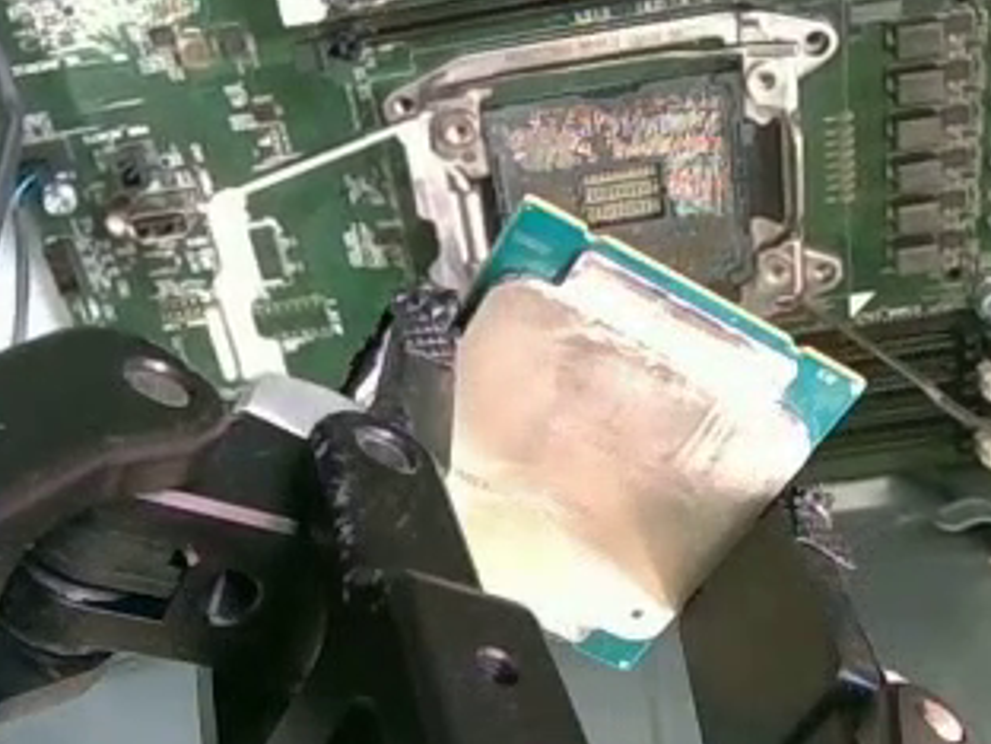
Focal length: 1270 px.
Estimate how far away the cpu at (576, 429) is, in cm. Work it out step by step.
Actual size ≈ 4.0 cm
Endpoints: (454, 358), (745, 527)
Apparent size = √((745 - 454)² + (527 - 358)²) = 337 px
Depth = focal length × actual size / apparent size = 1270 × 4.0 / 337 = 15.1 cm
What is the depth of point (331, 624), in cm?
9.8
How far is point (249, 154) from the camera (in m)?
0.297
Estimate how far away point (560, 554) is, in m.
0.155
